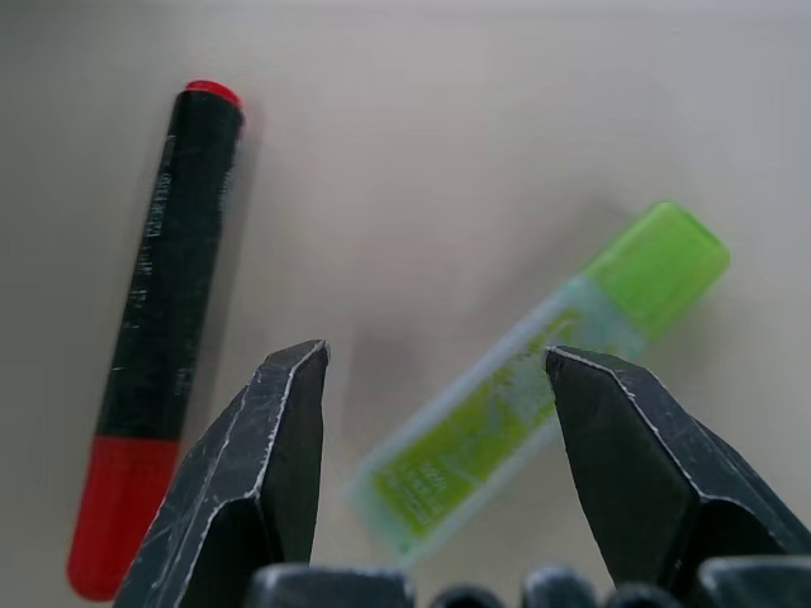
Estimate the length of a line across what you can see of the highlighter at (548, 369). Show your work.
Physical size ≈ 10.8 cm
Endpoints: (373, 528), (706, 228)
Apparent size = √((706 - 373)² + (528 - 228)²) = 448 px
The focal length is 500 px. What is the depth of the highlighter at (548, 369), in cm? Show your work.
Depth = focal length · physical size / apparent size = 500 · 10.8 / 448 = 12.1 cm
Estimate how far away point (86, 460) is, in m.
0.116
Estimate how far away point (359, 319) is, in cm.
12.8
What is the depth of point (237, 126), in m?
0.132
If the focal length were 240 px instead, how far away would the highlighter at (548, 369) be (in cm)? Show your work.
Depth = focal length · physical size / apparent size = 240 · 10.8 / 448 = 5.8 cm
